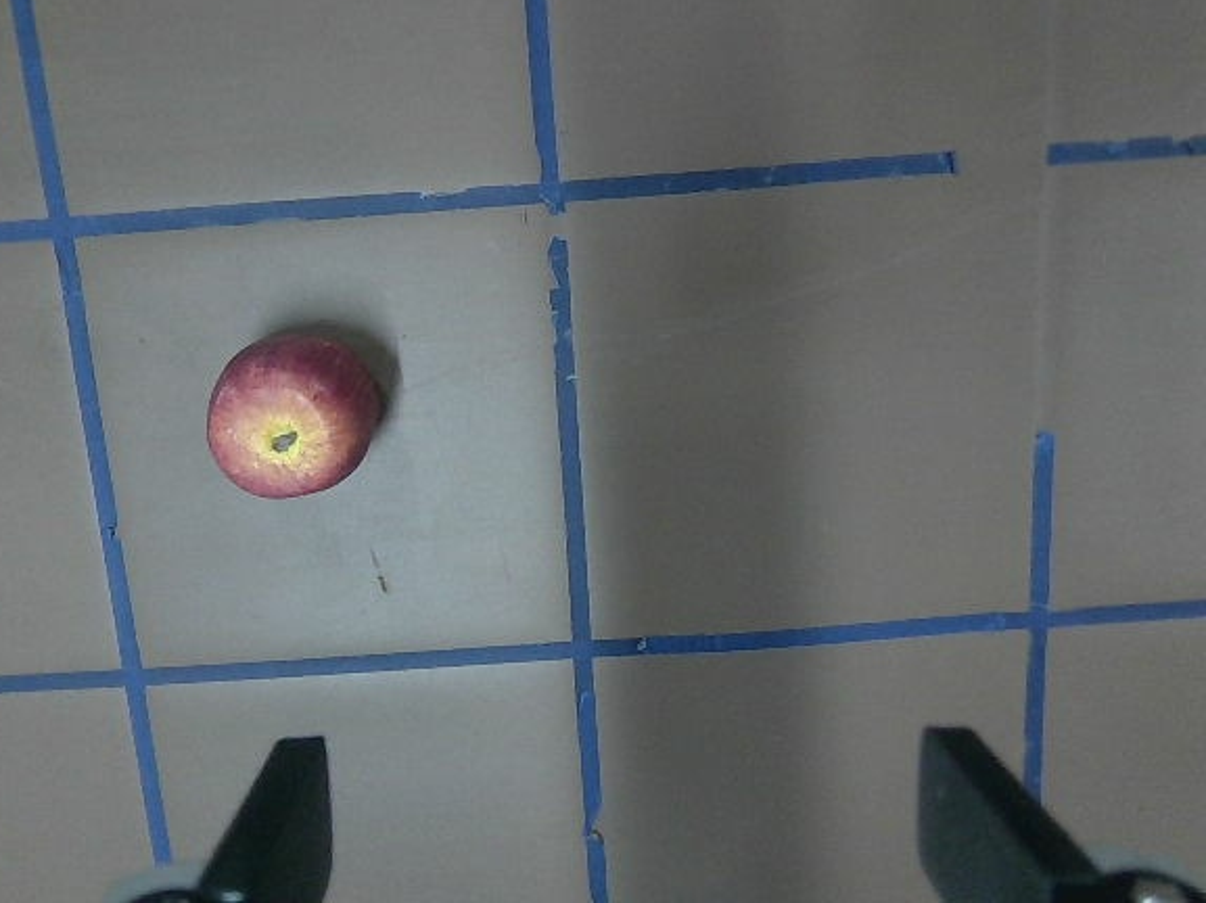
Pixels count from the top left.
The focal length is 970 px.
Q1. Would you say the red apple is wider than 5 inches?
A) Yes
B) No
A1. B

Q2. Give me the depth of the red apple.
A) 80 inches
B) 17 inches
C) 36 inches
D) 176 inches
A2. B

